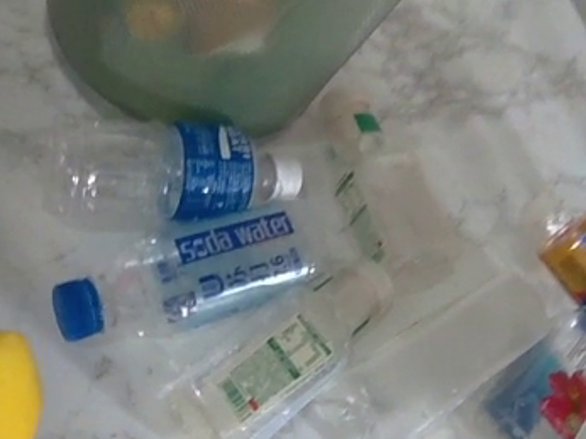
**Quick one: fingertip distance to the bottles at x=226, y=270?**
295 millimetres

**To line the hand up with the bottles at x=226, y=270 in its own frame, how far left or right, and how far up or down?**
70 millimetres left and 169 millimetres down

